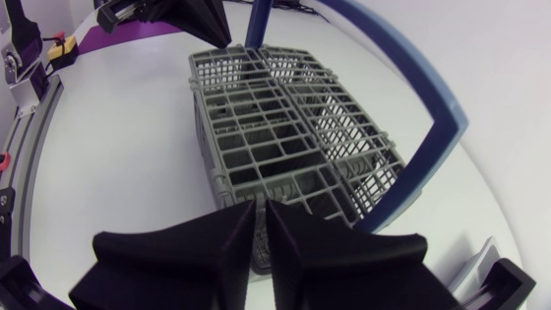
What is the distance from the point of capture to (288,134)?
6.76 inches

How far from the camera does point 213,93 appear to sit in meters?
0.18

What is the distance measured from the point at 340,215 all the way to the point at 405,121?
41.9 centimetres

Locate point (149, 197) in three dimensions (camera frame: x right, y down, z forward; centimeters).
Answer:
(-14.6, 5.1, 22.8)

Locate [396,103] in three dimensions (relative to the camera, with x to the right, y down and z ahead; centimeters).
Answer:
(29.2, -11.9, 47.4)

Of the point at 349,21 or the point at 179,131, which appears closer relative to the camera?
the point at 349,21

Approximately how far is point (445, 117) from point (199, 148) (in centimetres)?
27.5

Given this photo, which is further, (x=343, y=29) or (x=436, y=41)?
(x=343, y=29)

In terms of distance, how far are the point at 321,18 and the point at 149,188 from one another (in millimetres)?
912

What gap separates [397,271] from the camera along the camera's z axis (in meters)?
0.04

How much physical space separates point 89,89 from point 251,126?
0.39 m

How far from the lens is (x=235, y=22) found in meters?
0.60

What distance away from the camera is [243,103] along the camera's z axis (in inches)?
6.53

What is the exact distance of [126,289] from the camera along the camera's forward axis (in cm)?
3.2

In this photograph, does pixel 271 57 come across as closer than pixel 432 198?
Yes

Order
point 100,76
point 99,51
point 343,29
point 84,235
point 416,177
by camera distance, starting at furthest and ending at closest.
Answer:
point 343,29 → point 99,51 → point 100,76 → point 84,235 → point 416,177

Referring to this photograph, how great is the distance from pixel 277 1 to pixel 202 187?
2.950 feet

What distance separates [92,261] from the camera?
0.529ft

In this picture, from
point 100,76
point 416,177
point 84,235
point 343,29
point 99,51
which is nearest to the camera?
point 416,177

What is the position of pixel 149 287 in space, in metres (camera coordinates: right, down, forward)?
(-0.026, 0.028, 0.035)

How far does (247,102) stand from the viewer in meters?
0.17

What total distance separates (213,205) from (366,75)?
501 millimetres

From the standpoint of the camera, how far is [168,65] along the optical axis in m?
0.39
